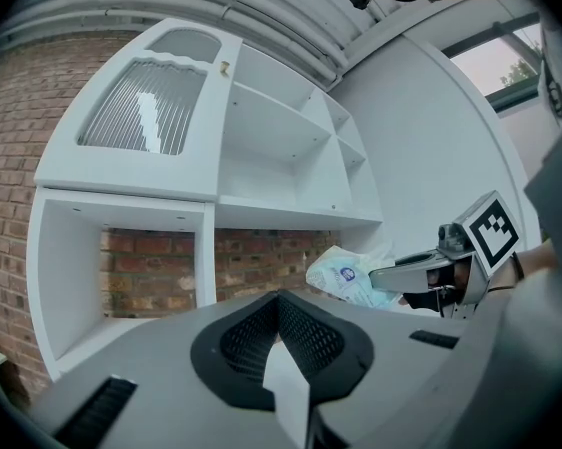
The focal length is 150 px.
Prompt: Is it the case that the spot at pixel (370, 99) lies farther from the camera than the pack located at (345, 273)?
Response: yes

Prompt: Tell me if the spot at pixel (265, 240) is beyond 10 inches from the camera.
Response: yes

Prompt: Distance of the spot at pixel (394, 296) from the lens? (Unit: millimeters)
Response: approx. 157 millimeters

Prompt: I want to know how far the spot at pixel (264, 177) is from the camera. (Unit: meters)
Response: approx. 0.582 meters

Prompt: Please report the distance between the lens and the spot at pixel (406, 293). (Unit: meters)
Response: approx. 0.170 meters

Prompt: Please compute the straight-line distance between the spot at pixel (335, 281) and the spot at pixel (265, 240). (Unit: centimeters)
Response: approx. 46.7 centimeters

